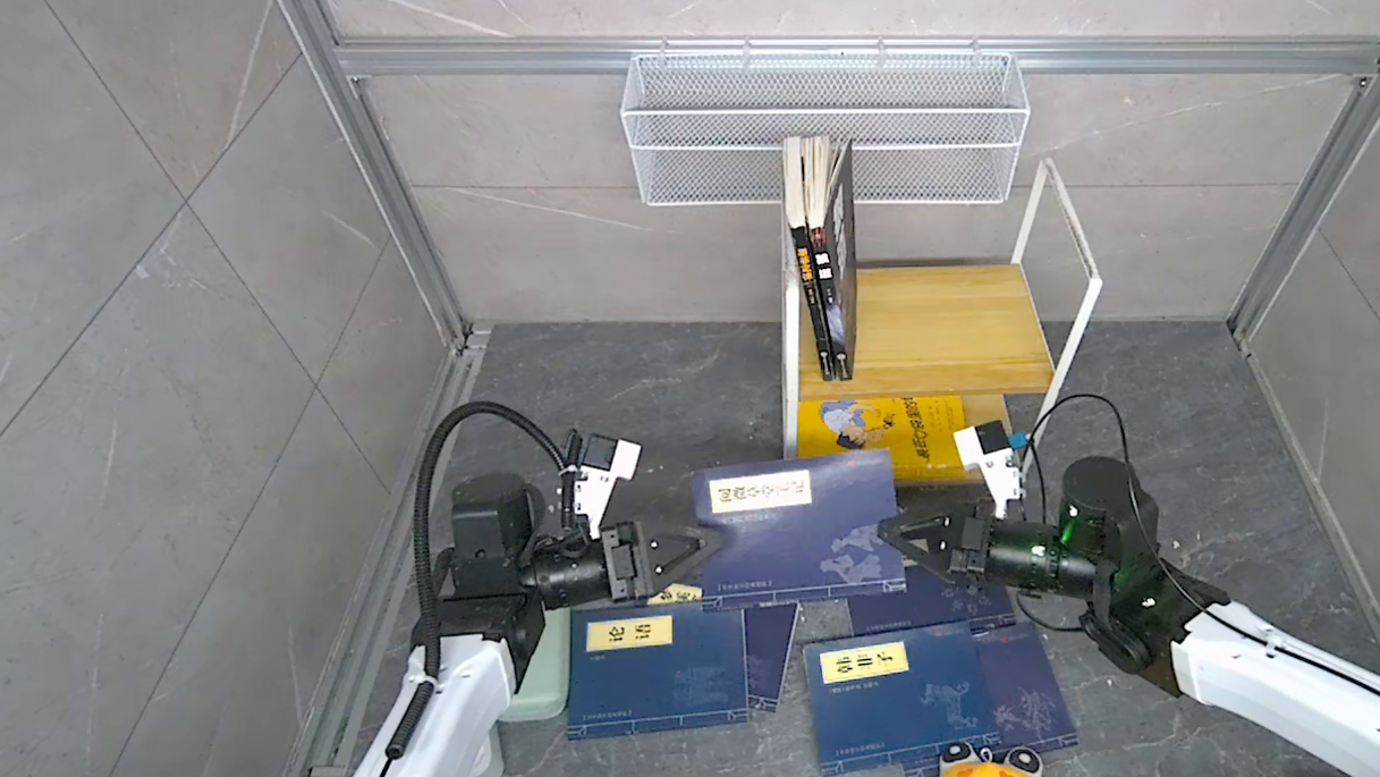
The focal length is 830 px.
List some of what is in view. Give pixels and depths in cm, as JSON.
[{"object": "black wolf cover book", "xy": [846, 324], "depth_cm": 83.4}, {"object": "blue book", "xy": [889, 708], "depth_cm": 86.6}]
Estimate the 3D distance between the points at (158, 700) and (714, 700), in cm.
48.9
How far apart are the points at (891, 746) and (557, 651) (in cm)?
36.4
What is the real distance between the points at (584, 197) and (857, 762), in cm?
76.9
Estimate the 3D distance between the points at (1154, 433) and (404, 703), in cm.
94.1
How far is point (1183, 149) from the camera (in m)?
1.053
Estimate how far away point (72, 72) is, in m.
0.631
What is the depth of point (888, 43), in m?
0.930
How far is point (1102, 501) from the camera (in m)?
0.617
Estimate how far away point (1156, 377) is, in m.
1.185
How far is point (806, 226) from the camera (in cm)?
73.6
